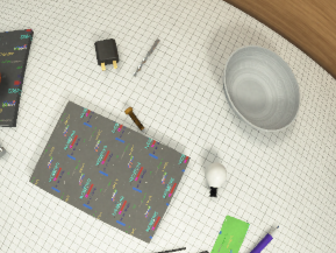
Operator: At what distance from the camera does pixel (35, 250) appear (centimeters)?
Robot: 36 cm
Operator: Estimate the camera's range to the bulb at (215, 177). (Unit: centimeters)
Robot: 40 cm
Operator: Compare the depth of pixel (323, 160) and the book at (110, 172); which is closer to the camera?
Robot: The book at (110, 172)
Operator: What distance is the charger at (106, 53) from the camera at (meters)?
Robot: 0.43 m
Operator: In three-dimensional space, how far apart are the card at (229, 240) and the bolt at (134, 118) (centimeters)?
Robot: 28 cm
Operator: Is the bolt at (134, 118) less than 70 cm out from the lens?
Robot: Yep
